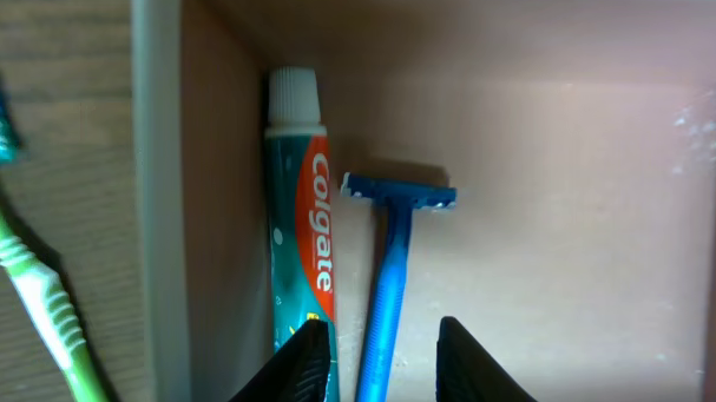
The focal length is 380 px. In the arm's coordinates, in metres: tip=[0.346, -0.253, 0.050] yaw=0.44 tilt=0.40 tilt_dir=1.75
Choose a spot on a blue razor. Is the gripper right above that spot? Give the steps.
Blue razor: at (402, 196)
Where the gripper would land: (355, 277)
Gap right in the picture ~ 0.017 m
Gap up in the picture ~ 0.032 m
Picture right, in the arm's axes = (cos(yaw), sin(yaw)) = (cos(0.44), sin(0.44)) = (0.905, 0.426)
Picture up, in the arm's axes = (-sin(yaw), cos(yaw)) = (-0.426, 0.905)
Move = gap right * picture right + gap up * picture up = 0.017 * (0.905, 0.426) + 0.032 * (-0.426, 0.905) = (0.002, 0.036) m
Goal = tip + move = (0.346, -0.253) + (0.002, 0.036) = (0.348, -0.217) m
Distance to move = sqrt(0.002**2 + 0.036**2) = 0.036 m
Lined up (within 0.02 m)? 0.036 >= 0.02, so no
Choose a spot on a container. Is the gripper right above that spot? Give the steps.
Container: at (563, 94)
Where the gripper would land: (355, 277)
Gap right in the picture ~ 0.083 m
Gap up in the picture ~ 0.073 m
Picture right, in the arm's axes = (cos(yaw), sin(yaw)) = (cos(0.44), sin(0.44)) = (0.905, 0.426)
Picture up, in the arm's axes = (-sin(yaw), cos(yaw)) = (-0.426, 0.905)
Move = gap right * picture right + gap up * picture up = 0.083 * (0.905, 0.426) + 0.073 * (-0.426, 0.905) = (0.044, 0.101) m
Goal = tip + move = (0.346, -0.253) + (0.044, 0.101) = (0.390, -0.152) m
Distance to move = sqrt(0.044**2 + 0.101**2) = 0.110 m
Lined up (within 0.02 m)? 0.110 >= 0.02, so no
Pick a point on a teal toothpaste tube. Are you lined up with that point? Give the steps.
Teal toothpaste tube: at (297, 188)
Where the gripper would land: (355, 277)
Gap right in the picture ~ -0.020 m
Gap up in the picture ~ 0.036 m
Picture right, in the arm's axes = (cos(yaw), sin(yaw)) = (cos(0.44), sin(0.44)) = (0.905, 0.426)
Picture up, in the arm's axes = (-sin(yaw), cos(yaw)) = (-0.426, 0.905)
Move = gap right * picture right + gap up * picture up = -0.020 * (0.905, 0.426) + 0.036 * (-0.426, 0.905) = (-0.033, 0.024) m
Goal = tip + move = (0.346, -0.253) + (-0.033, 0.024) = (0.313, -0.229) m
Distance to move = sqrt((-0.033)**2 + 0.024**2) = 0.041 m
Lined up (within 0.02 m)? 0.041 >= 0.02, so no
